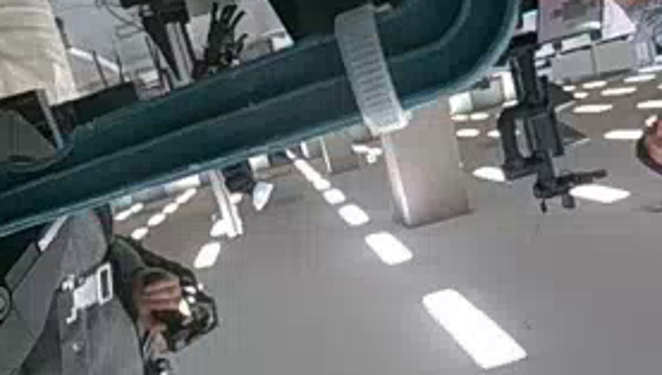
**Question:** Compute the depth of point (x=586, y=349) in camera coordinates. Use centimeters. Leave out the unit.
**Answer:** 291.3

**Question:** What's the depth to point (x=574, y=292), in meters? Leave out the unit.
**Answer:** 3.577

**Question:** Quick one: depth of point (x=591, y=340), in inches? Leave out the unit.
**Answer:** 118.1

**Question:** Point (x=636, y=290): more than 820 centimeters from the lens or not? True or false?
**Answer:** false

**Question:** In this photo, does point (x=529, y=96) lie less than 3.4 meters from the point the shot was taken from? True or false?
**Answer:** true

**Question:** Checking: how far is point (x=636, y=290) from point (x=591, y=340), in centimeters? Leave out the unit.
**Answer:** 64.9

